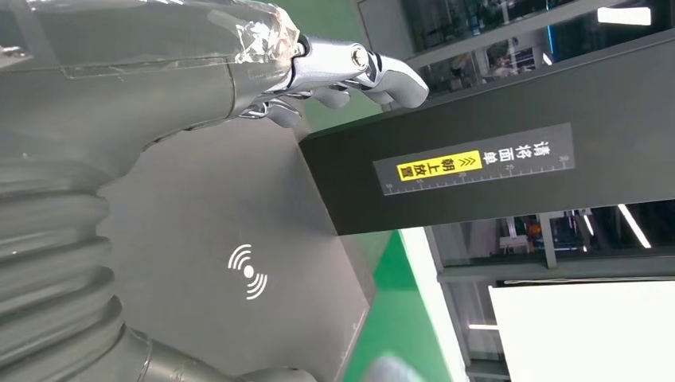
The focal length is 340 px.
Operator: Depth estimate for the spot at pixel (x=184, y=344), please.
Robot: 25.1 cm
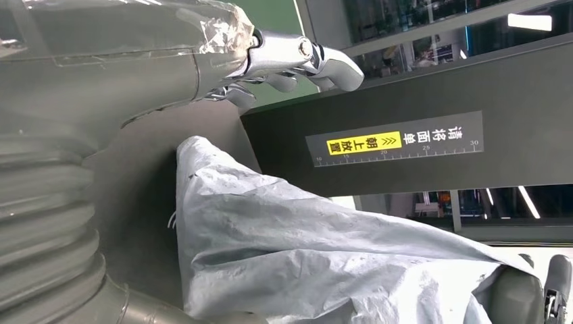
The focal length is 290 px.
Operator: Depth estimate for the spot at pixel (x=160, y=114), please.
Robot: 29.0 cm
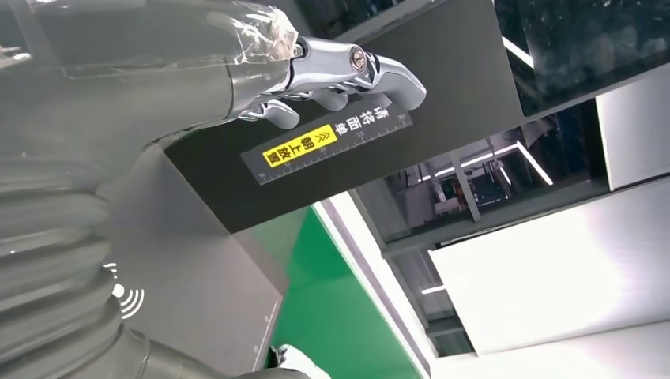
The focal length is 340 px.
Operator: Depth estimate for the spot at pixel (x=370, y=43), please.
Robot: 32.4 cm
